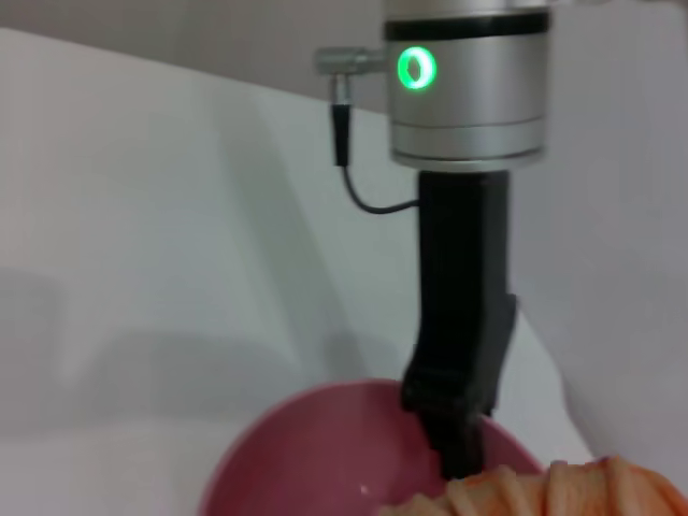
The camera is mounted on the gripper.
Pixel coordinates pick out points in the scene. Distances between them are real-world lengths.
Please compute the straight-line distance between the spot at 388,377 and the spot at 341,356. 40 mm
Please compute the straight-line distance between the spot at 638,374 and the spot at 91,189. 468 mm
Please compute the straight-line distance between the spot at 129,434 and the spot at 671,242. 433 mm
how far away is the spot at 91,189 from the camera in this shot 500 mm
